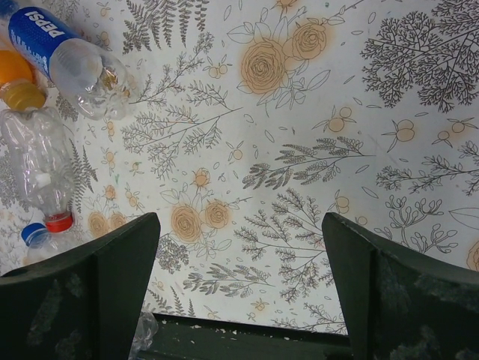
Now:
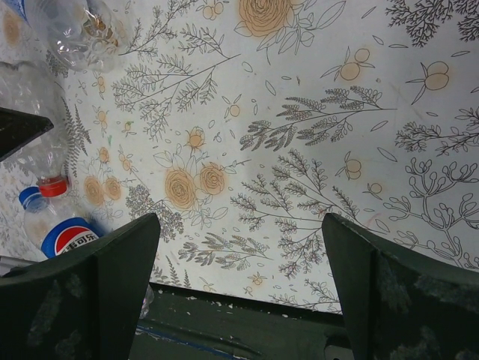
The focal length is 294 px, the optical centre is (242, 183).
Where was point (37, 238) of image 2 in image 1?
hidden
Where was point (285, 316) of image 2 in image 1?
[287, 338]
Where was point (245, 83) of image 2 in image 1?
[247, 132]
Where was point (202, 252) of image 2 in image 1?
[207, 281]
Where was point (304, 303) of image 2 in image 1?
[304, 325]
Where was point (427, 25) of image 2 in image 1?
[395, 91]
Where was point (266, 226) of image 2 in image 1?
[268, 256]
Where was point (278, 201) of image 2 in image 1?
[278, 233]
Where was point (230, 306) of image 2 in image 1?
[234, 332]
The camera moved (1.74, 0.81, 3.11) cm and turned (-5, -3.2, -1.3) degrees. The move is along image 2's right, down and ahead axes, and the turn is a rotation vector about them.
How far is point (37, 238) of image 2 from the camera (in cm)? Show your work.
Same point in image 1: hidden, so can't triangulate
Estimated depth ≈ 41.2 cm
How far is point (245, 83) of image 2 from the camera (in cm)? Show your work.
Same point in image 1: (247, 132)
Lens distortion: small
With the camera's turn undone = (247, 132) rotated by (5, 3.2, 1.3) degrees = (265, 105)
Shift in y = 105 - 83 = 22 px
Pixels from centre = 105 - 183 = -78 px
Depth = (focal length * move down - pixels from centre * move ahead) / shift = (294 * 0.81 - (-78) * 3.11) / 22 = (238.14 - (-242.58)) / 22 = 480.72 / 22 = 21.9 cm
